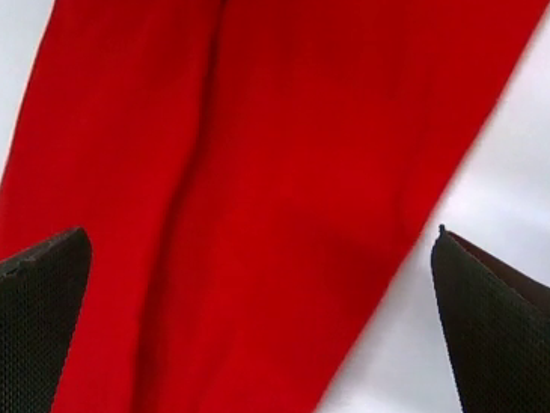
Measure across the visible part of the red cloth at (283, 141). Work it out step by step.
Actual span ≈ 20.8 cm
Opposite edges: (51, 13), (427, 221)
Apparent span = √((427 − 51)² + (221 − 13)²) = 430 px
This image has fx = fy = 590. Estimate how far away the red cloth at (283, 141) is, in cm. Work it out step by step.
Depth = focal length × actual span ÷ apparent span = 590 × 20.8 ÷ 430 = 28.5 cm
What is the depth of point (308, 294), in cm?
26.3
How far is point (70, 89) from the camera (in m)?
0.293
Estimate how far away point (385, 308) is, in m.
0.264
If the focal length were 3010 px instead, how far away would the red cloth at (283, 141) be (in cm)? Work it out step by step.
Depth = focal length × actual span ÷ apparent span = 3010 × 20.8 ÷ 430 = 145.6 cm
